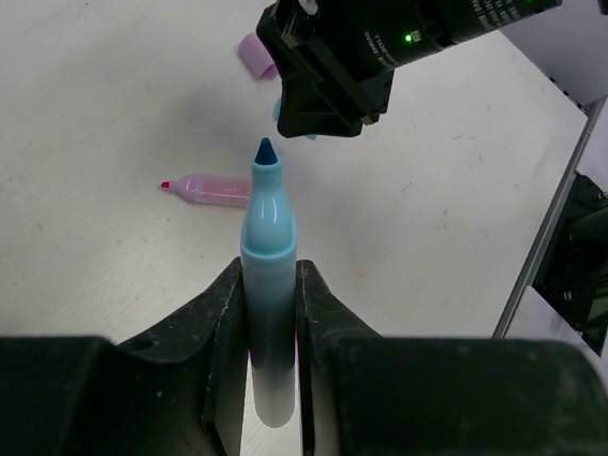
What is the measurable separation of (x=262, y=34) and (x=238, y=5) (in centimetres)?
22.2

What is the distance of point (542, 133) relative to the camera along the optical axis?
1.826ft

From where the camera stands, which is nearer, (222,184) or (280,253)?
(280,253)

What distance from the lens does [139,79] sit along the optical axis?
0.356 m

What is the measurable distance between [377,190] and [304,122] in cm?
13.0

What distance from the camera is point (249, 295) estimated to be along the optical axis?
0.110 meters

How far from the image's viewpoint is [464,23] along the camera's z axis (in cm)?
21.4

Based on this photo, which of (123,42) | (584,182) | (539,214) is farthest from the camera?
(584,182)

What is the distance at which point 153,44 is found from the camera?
373 mm

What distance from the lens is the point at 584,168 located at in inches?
22.11

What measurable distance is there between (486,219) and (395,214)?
0.118m

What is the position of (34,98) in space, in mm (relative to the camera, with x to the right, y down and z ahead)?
(-209, -101, 316)

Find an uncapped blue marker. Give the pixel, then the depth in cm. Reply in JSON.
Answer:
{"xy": [267, 223], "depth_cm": 9.8}

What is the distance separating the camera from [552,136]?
0.564 m

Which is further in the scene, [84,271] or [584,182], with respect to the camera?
[584,182]

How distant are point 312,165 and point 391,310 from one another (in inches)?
5.93

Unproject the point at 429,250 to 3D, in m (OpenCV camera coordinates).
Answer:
(0.123, 0.022, 0.418)

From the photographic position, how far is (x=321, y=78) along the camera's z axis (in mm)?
260
